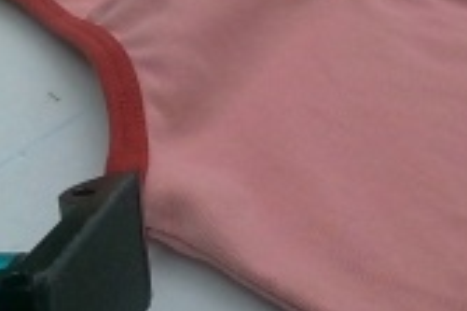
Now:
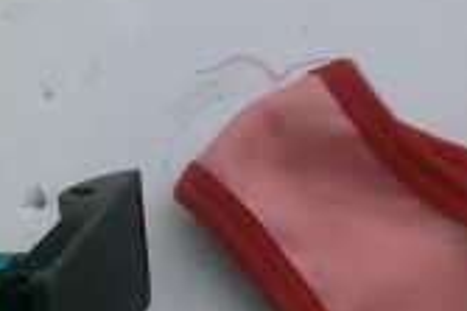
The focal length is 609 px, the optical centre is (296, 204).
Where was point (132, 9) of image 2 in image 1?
out of view
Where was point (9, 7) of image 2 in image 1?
out of view
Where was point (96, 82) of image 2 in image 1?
out of view
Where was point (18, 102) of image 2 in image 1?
out of view
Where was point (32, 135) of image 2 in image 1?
out of view
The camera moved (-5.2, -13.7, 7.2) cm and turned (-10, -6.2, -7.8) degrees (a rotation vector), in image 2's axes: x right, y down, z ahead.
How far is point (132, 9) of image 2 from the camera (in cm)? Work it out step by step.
Match in image 1: out of view, so can't triangulate
Depth by eye ≈ 17.4 cm
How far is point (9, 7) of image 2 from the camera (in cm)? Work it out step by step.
Match in image 1: out of view, so can't triangulate
Depth by eye ≈ 17.4 cm
